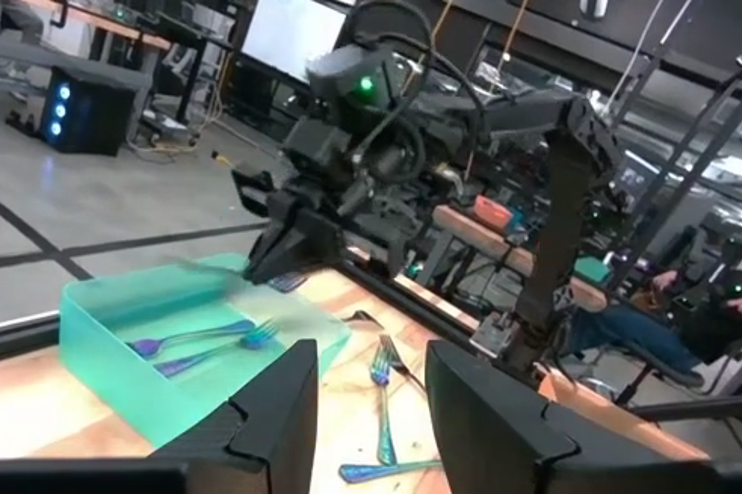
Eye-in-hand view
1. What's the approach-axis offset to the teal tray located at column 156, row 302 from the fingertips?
around 375 mm
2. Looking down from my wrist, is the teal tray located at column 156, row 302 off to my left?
yes
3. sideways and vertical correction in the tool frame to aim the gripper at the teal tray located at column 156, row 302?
190 mm left, 145 mm down
